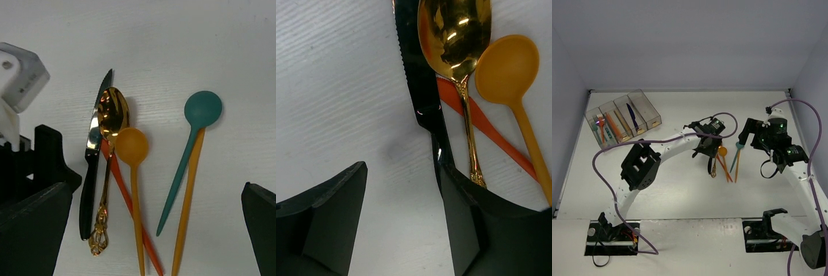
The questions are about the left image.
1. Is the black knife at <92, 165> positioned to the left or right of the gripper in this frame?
Left
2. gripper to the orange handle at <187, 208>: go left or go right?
Right
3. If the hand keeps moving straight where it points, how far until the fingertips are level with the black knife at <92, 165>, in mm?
139 mm
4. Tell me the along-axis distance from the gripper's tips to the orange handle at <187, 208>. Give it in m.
0.080 m
